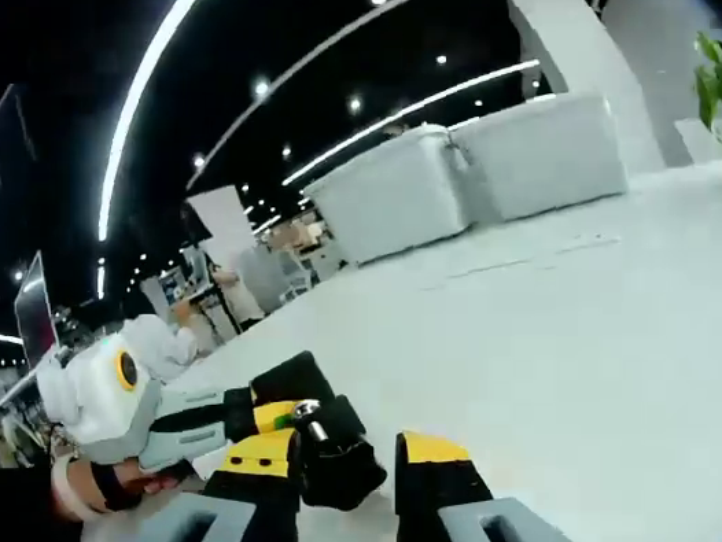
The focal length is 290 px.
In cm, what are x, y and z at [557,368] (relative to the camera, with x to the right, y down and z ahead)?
(11.8, 5.5, 13.6)

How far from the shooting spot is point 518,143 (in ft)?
1.66

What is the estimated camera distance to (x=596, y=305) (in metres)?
0.17

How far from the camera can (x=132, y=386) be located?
0.13 m

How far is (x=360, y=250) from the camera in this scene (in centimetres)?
83.4

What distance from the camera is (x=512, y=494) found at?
3.08 inches

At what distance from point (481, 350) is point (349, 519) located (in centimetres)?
14.8

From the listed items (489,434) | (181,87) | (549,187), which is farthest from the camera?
(181,87)

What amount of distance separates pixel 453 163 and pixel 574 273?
517 mm

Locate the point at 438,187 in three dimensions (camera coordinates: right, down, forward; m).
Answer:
(0.181, -0.197, 0.641)

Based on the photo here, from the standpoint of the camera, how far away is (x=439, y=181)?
636mm

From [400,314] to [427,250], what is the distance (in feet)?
1.24

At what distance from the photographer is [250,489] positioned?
0.06 m

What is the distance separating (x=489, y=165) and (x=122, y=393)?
2.272ft

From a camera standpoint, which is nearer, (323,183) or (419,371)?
(419,371)

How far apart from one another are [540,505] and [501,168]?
0.63 metres

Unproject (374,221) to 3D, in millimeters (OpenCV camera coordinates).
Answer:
(35, -131, 763)

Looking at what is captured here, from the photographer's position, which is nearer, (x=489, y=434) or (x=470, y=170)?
(x=489, y=434)

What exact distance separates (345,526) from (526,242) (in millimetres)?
446

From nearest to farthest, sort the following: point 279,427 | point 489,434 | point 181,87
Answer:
1. point 489,434
2. point 279,427
3. point 181,87

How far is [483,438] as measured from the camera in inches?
4.63

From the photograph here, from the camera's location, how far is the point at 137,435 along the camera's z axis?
0.374 feet

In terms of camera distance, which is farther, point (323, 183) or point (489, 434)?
point (323, 183)
